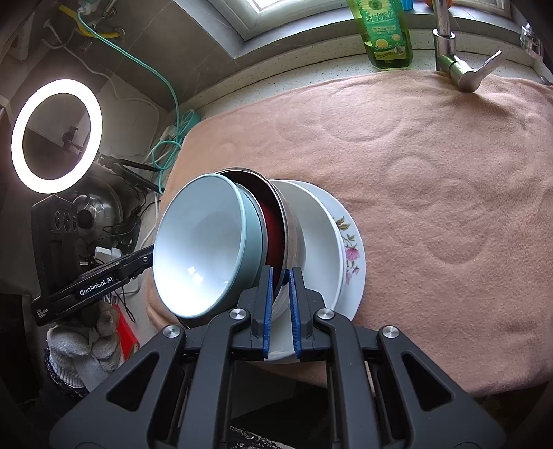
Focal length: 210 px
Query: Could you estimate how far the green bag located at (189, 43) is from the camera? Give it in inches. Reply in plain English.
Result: I can't answer that: there isn't a green bag in the photo.
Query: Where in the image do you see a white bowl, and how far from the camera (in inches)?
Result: (310, 225), 7.3 inches
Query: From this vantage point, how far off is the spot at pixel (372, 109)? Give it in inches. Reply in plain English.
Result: Close to 9.5 inches.
